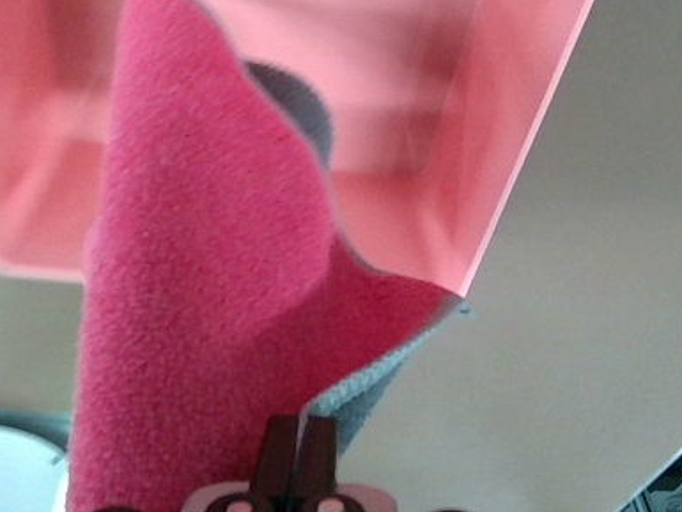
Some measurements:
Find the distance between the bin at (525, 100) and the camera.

28.6cm or so.

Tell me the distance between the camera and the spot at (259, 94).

Roughly 21.9cm from the viewpoint.

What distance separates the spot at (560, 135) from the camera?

The spot at (560, 135) sits about 41.0cm away.

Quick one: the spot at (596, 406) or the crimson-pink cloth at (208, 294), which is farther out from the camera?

The spot at (596, 406), I'd say.

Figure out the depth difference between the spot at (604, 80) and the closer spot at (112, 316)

About 20.5cm further away.

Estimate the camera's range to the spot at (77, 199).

Roughly 37.2cm.

